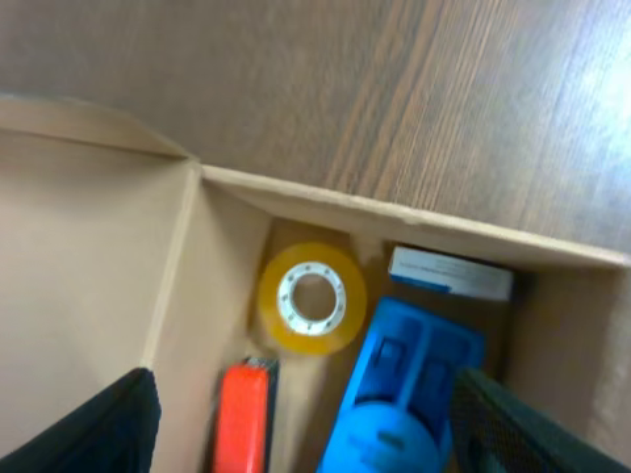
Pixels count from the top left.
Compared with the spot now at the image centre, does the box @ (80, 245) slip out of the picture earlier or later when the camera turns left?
Later.
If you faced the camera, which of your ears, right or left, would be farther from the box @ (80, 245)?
Left.
